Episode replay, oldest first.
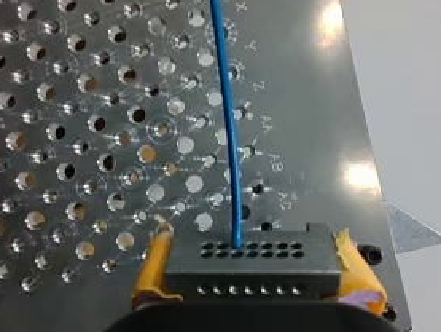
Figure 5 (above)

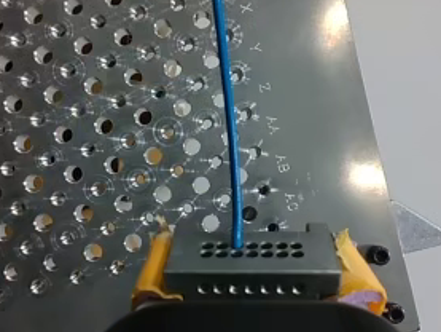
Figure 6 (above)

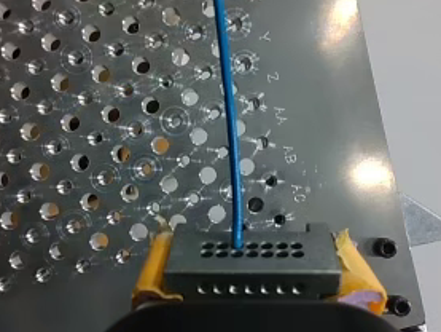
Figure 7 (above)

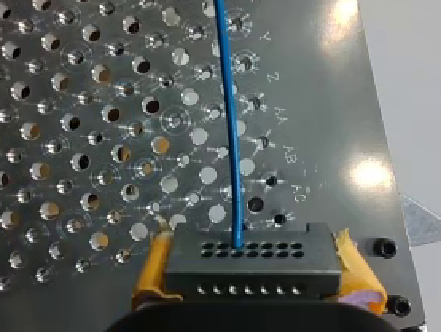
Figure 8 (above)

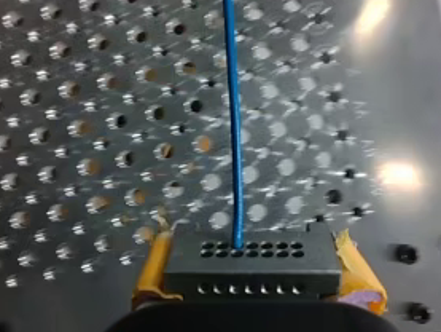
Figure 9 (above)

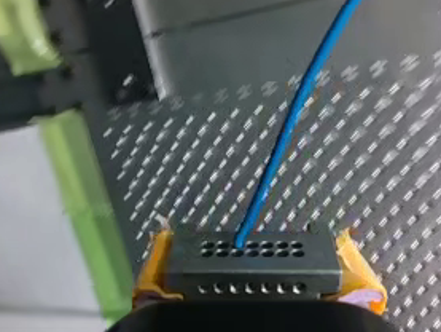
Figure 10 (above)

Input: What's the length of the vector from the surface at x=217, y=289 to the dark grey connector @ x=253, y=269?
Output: 1.0 centimeters
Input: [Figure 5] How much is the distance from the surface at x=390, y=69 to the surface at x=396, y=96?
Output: 1.5 centimeters
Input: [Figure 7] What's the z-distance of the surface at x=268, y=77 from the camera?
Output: 24.1 centimeters
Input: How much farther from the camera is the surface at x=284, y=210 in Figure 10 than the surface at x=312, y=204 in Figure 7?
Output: 14.7 centimeters
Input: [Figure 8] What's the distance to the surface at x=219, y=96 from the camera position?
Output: 24.0 centimeters
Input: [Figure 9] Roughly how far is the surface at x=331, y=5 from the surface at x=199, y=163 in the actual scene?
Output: 10.4 centimeters
